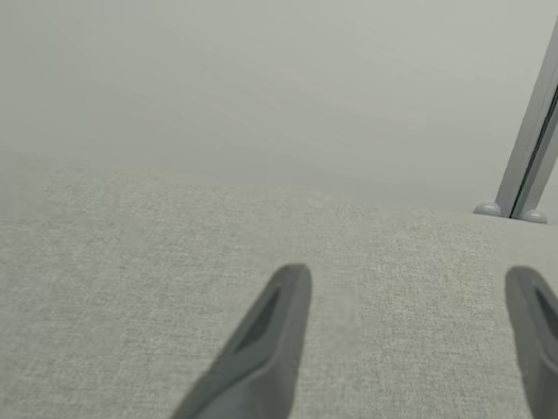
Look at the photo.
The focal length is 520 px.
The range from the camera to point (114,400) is 21.6 cm.
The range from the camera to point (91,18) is 66.8 cm.
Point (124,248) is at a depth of 31.1 cm.
